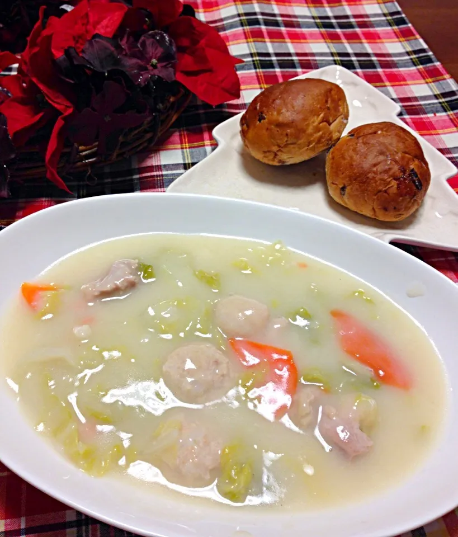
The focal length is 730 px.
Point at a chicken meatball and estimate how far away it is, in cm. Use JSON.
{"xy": [197, 372], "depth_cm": 34.0}
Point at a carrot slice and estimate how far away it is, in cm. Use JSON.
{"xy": [371, 351], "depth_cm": 36.1}
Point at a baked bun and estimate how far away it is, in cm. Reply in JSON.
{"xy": [294, 121], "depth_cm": 44.1}
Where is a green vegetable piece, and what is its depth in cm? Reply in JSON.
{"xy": [234, 475], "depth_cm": 31.6}
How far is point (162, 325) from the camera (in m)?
0.364
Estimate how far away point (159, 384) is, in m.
0.344
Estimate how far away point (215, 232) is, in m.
0.407
